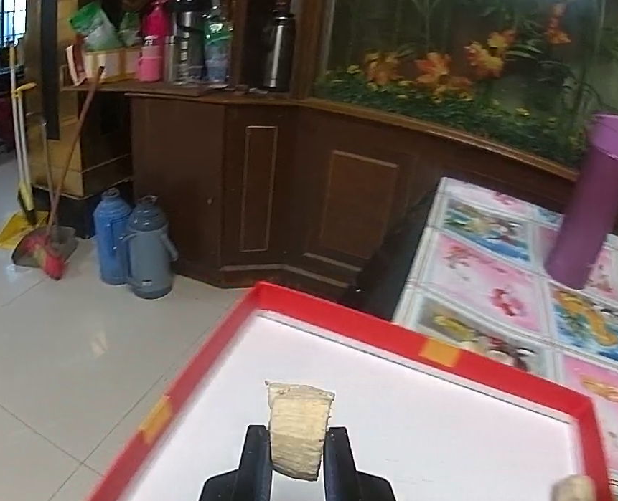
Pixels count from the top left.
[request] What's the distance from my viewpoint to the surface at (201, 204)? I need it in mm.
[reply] About 1544 millimeters.
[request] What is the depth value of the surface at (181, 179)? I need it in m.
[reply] About 1.535 meters from the camera.
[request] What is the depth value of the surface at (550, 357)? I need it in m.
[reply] Estimated at 0.347 meters.
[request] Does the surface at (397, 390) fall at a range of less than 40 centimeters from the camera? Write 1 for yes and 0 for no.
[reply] 1
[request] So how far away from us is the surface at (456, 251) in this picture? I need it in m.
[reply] Its depth is about 0.479 meters.
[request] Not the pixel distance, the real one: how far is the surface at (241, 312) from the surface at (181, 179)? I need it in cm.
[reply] Looks like 135.1 centimeters.
